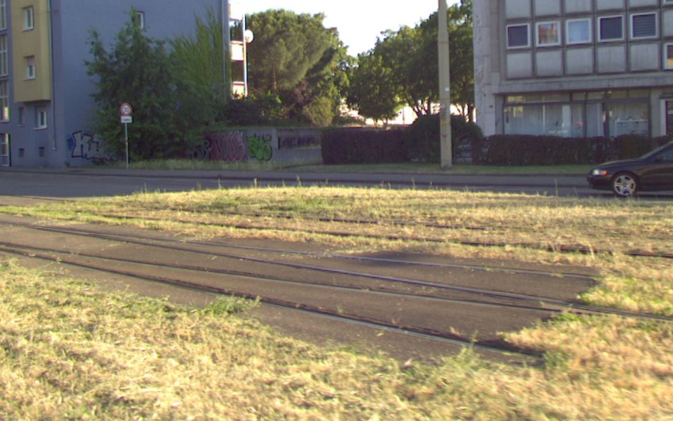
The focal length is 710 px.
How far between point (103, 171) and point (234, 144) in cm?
747

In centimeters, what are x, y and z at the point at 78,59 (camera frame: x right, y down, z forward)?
(-1456, -828, 3929)

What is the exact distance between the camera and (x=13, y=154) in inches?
1684

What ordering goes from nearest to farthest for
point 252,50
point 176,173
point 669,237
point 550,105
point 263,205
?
point 669,237
point 263,205
point 176,173
point 550,105
point 252,50

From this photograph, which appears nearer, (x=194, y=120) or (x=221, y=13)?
(x=194, y=120)

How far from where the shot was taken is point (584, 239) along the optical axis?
9.29 meters

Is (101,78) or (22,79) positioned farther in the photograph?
(22,79)

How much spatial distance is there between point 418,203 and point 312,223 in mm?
2417

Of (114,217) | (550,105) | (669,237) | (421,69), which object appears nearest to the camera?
(669,237)

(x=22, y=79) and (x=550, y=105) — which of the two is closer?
(x=550, y=105)

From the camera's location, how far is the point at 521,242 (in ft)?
30.0

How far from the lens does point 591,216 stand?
37.0 feet

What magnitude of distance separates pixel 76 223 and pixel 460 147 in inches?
774

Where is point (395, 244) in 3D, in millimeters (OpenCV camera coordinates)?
(753, 415, 9133)

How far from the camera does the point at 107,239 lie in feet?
34.4

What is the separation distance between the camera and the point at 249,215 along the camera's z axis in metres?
13.4

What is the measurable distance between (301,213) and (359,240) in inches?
152

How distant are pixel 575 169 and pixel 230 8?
30.8 metres

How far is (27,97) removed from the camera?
4000cm

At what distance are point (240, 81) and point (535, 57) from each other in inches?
951

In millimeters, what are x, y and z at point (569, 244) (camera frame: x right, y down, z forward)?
(2964, 405, 9084)

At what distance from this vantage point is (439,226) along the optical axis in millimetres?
11281

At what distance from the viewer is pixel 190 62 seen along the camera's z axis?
45.1m
